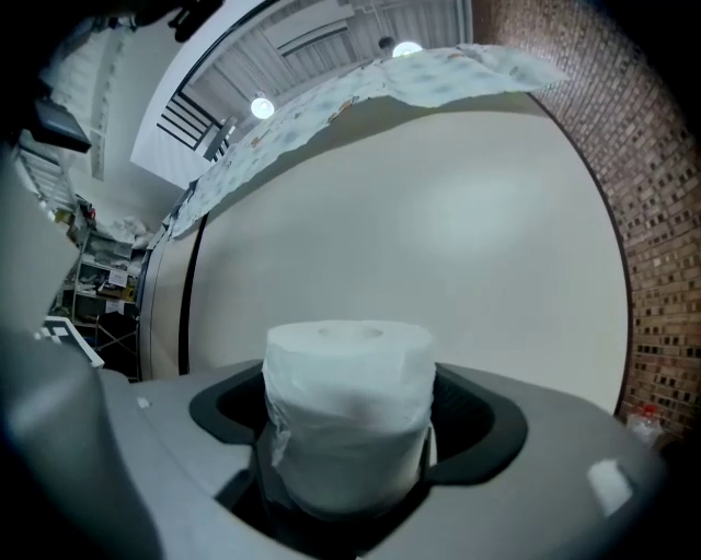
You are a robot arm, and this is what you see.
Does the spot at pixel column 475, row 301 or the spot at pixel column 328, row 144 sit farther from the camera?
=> spot at pixel column 328, row 144
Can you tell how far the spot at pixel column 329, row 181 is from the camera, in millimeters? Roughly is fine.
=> 205
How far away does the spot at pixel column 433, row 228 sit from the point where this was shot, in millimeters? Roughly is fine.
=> 137
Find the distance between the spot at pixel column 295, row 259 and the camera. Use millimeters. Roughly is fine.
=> 202
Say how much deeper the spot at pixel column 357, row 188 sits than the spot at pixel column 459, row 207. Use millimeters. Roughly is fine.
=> 52
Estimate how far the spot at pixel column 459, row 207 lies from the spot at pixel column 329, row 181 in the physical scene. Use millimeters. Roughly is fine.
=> 166
